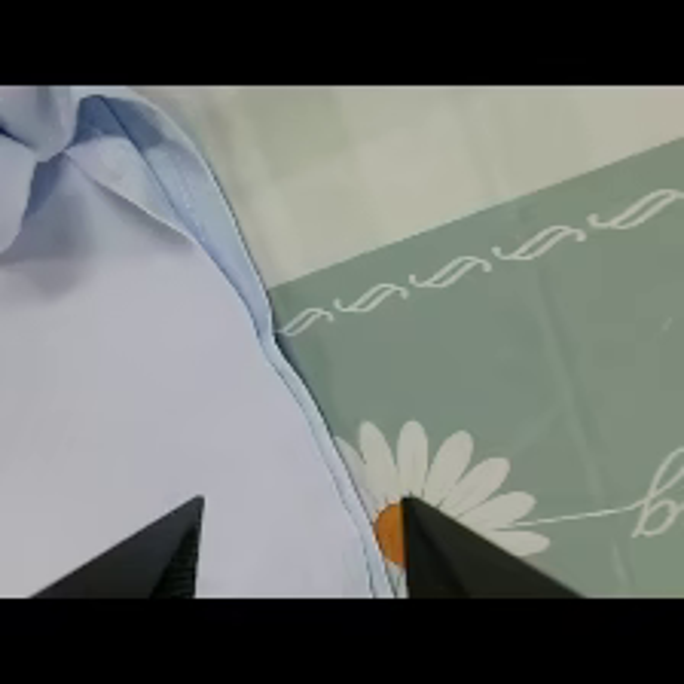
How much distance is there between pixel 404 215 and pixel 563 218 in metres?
0.06

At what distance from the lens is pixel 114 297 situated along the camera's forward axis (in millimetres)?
352

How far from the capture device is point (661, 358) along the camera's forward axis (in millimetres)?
263

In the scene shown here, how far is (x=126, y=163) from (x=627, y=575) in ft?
0.93

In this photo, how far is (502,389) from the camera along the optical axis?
0.954ft

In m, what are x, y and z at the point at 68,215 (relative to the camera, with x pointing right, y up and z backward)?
(-0.112, 0.081, -0.345)

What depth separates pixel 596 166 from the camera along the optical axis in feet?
0.81

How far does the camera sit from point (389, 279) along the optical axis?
0.962 feet

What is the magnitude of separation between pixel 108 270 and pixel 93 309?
0.03 m

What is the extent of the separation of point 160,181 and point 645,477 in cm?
24.2

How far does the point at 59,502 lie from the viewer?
42.0 cm

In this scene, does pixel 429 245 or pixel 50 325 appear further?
pixel 50 325

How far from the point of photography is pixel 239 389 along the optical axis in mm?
343

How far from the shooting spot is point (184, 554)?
17.1cm

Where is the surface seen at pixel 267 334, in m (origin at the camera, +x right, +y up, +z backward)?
(-0.014, 0.022, -0.326)

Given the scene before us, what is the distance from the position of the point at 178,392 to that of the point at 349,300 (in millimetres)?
107

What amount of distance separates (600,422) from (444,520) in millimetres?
136

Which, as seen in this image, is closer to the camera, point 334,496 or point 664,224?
point 664,224

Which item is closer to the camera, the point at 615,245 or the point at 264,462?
the point at 615,245

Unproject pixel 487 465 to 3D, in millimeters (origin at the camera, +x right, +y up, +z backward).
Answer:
(83, -37, -305)

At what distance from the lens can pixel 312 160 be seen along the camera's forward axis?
287 millimetres
